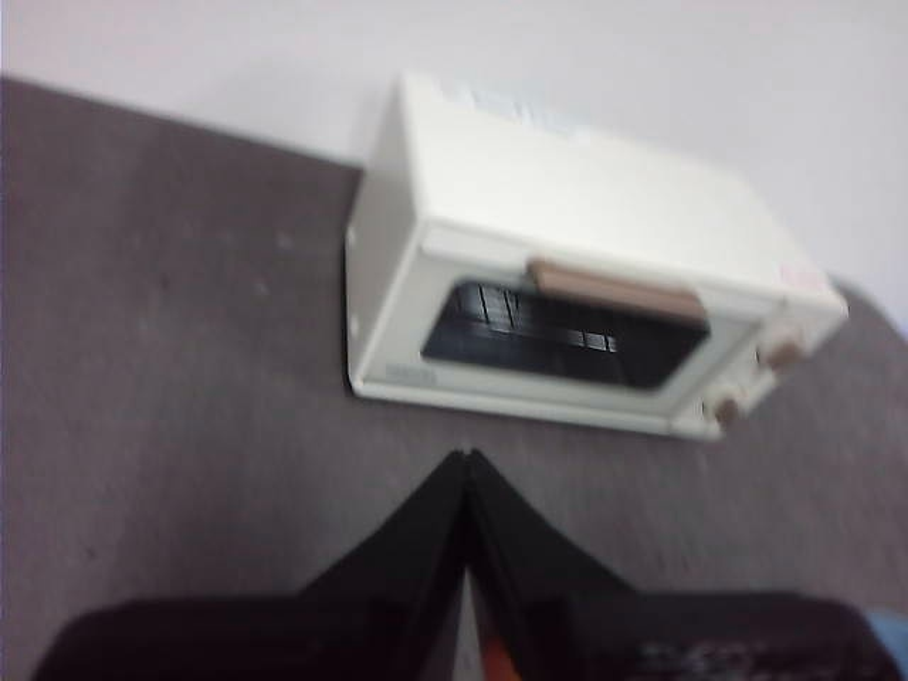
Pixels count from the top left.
gripper to the beige handle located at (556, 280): go left or go right? Tell me briefly.
=> I'm going with right.
How far must the end effector move forward until its tips are level with the beige handle? [cm] Roughly is fine. Tell me briefly.
=> Approximately 29cm.
